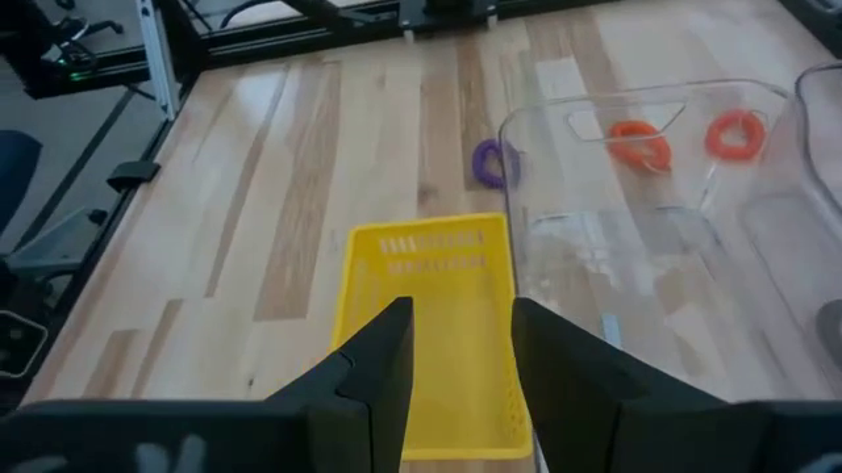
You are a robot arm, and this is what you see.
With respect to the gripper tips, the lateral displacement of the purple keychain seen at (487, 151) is 2 inches right.
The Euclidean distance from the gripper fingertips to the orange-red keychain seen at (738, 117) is 16 inches.
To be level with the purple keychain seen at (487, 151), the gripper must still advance 12 inches.
